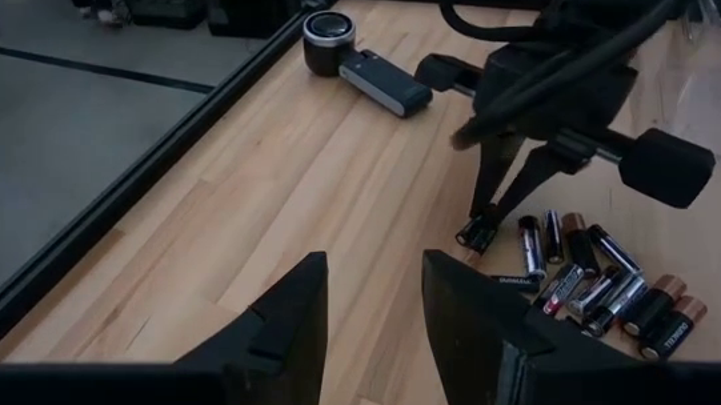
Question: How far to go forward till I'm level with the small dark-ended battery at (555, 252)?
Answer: 166mm.

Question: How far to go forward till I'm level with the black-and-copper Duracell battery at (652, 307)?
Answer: 121mm.

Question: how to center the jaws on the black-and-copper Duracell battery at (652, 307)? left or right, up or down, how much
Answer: 183mm to the right, 93mm down.

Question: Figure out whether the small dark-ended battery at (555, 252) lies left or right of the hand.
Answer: Right.

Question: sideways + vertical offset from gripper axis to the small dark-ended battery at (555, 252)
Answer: 144mm to the right, 80mm down.

